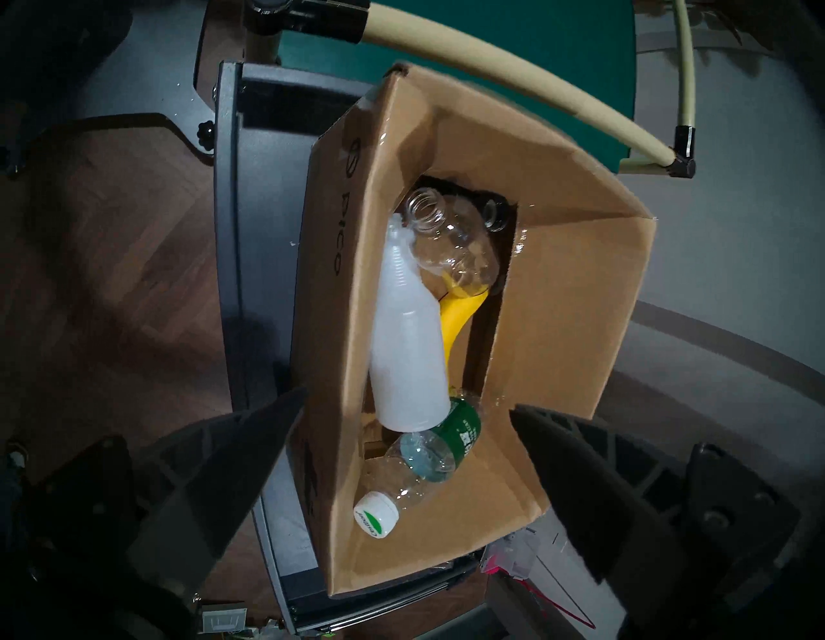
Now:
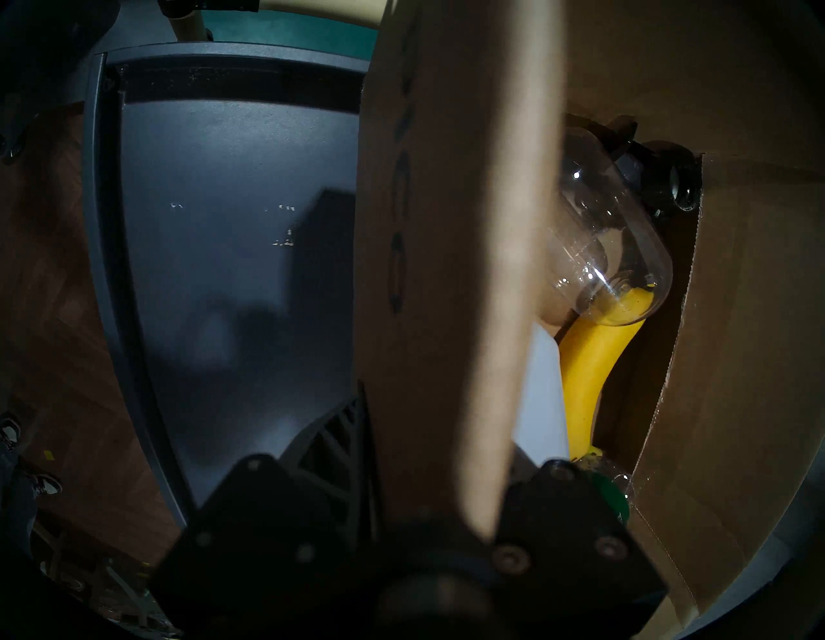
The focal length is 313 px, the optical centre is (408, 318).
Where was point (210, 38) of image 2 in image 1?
[279, 62]
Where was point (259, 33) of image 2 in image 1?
[328, 61]
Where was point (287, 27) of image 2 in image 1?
[356, 56]
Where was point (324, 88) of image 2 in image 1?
hidden
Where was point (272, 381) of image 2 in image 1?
hidden
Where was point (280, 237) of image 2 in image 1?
hidden
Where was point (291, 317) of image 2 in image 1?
hidden
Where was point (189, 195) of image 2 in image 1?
[268, 234]
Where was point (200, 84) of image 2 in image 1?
[281, 115]
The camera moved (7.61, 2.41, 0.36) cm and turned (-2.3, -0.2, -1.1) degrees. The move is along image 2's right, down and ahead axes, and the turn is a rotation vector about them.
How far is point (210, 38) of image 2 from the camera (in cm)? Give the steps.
In image 1: (279, 62)
Lens distortion: too large to triangulate
Depth ≈ 23.1 cm
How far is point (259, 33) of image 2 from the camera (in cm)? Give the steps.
In image 1: (328, 61)
Lens distortion: too large to triangulate
Depth ≈ 25.2 cm
